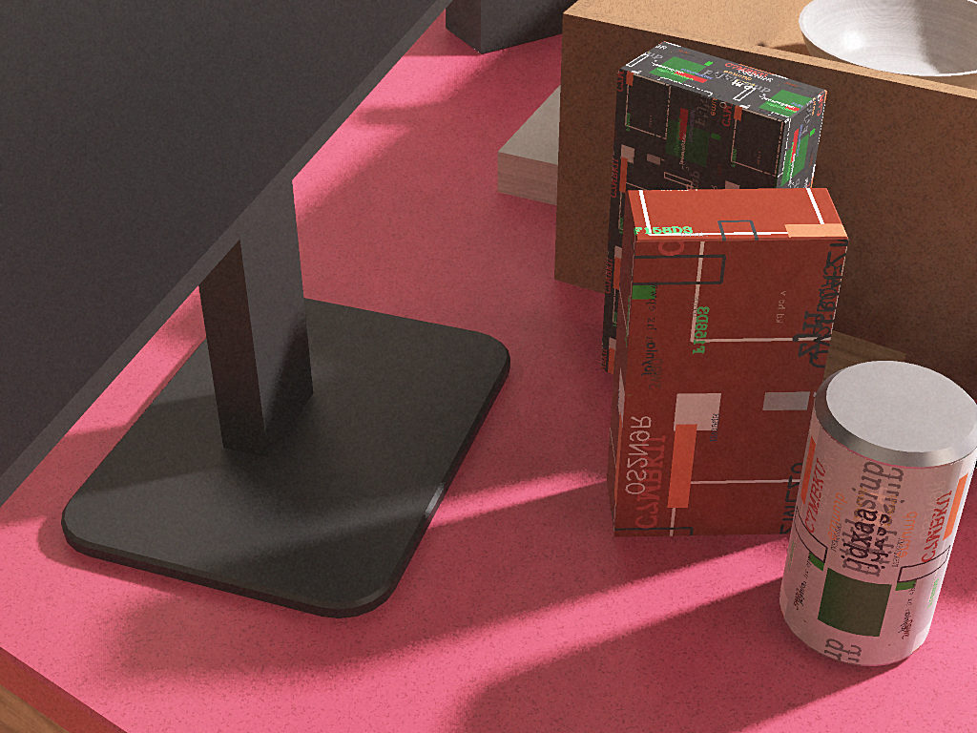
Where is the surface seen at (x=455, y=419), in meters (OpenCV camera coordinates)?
(-0.017, 0.027, 0.725)

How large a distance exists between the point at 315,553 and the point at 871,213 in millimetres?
332

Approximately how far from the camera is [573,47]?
29.57 inches

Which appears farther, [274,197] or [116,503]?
[116,503]

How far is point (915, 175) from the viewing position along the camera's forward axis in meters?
0.698

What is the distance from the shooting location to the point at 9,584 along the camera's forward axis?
64.5cm

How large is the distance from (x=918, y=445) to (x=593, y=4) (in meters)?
0.332

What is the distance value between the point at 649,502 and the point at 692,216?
0.146m

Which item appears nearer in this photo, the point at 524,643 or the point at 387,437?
the point at 524,643

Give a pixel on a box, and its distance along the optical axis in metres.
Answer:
[718, 356], 0.604 metres

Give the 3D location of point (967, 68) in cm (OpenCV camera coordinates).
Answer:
(35.9, -22.3, 104.4)

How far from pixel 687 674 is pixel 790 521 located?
0.104 meters

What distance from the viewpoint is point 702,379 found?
2.006 feet

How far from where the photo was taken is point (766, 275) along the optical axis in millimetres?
579

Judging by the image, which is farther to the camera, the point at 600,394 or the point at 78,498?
the point at 600,394

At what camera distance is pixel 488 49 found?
109.7 centimetres

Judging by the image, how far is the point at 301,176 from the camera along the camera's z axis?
947mm

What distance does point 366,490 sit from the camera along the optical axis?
68.2 centimetres

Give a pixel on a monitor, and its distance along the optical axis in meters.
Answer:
[137,225], 0.516 meters
